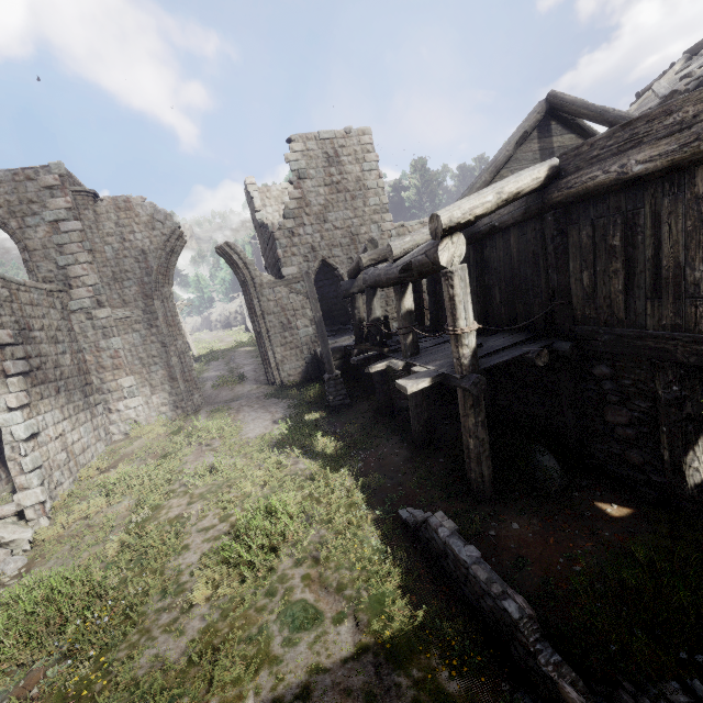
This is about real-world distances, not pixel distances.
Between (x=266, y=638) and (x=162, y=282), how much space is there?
13.8 m

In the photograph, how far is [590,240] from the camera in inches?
220

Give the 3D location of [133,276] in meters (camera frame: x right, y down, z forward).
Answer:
(-8.95, -3.09, 14.42)

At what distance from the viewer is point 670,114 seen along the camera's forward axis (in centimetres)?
433

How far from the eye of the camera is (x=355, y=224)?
17.2m

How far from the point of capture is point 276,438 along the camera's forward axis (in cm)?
966

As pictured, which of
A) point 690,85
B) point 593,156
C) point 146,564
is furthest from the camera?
point 690,85

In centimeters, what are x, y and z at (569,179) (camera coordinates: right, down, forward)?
(350, -276, 564)

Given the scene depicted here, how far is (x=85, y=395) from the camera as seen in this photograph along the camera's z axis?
42.1 feet

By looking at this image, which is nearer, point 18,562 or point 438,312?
point 18,562

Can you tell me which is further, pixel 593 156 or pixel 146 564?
pixel 146 564

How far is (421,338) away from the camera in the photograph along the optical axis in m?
10.3

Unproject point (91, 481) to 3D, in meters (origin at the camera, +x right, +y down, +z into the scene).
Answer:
(-7.65, 3.83, 10.35)

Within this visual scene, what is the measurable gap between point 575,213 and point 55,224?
660 inches

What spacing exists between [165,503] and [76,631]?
121 inches

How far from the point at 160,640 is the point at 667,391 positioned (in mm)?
7886

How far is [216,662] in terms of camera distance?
4.26 m

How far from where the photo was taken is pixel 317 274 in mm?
22344

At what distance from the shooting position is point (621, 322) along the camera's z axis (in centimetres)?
542

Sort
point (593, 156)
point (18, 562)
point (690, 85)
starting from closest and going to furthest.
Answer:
point (593, 156) → point (18, 562) → point (690, 85)

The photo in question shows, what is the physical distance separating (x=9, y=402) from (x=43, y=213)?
317 inches

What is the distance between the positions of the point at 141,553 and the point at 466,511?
20.3 ft

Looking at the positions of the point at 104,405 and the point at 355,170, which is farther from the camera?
the point at 355,170
